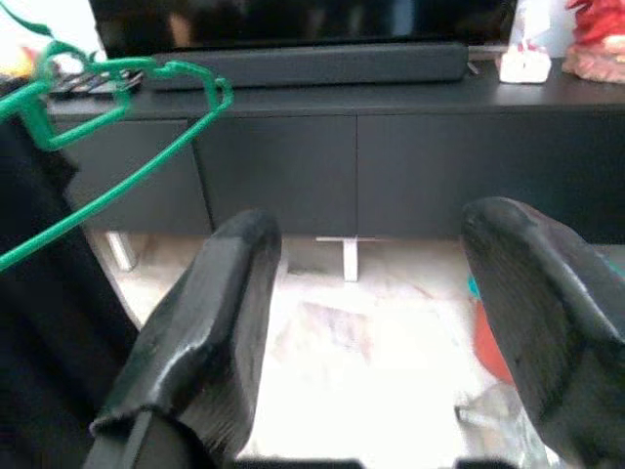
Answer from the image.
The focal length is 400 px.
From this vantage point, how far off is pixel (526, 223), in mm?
About 75 millimeters.

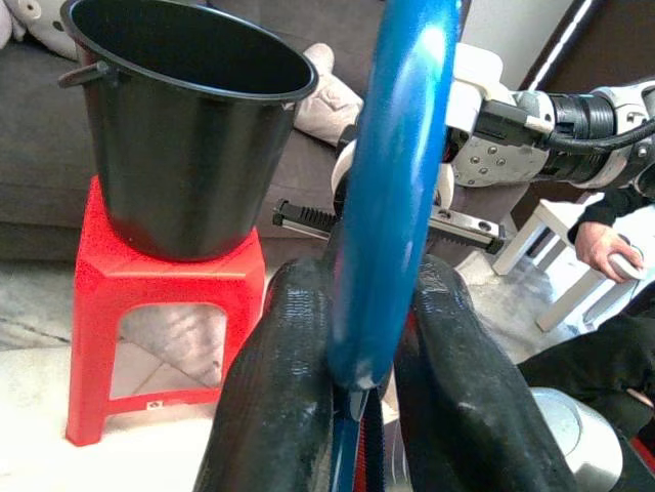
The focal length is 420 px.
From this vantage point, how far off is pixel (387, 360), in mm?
About 57 millimeters.

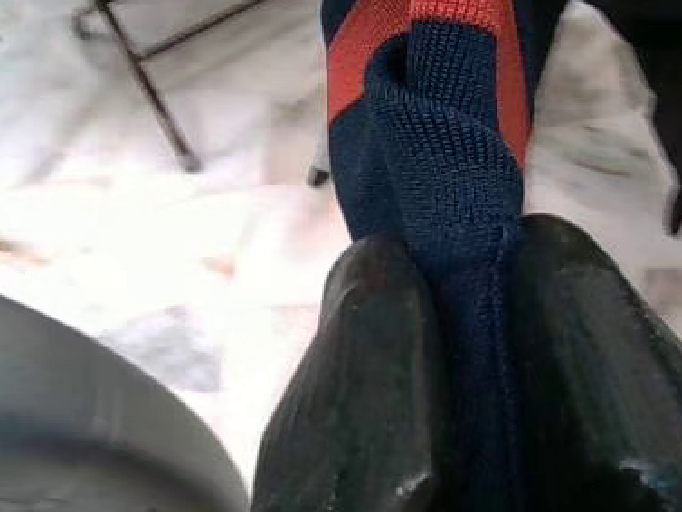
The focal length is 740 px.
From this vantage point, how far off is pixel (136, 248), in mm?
About 1071 millimeters.

